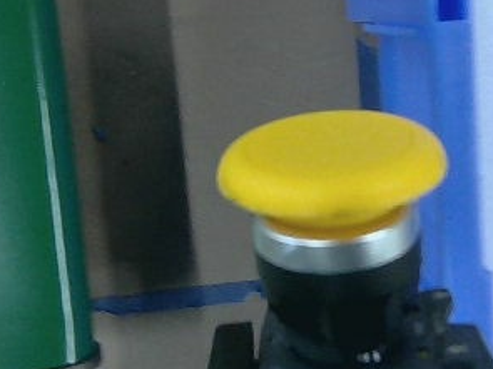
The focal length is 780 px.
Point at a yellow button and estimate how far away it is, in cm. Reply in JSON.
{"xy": [325, 174], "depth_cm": 13.5}
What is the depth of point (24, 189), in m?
0.28
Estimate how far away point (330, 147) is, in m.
0.14
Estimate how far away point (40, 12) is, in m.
0.28
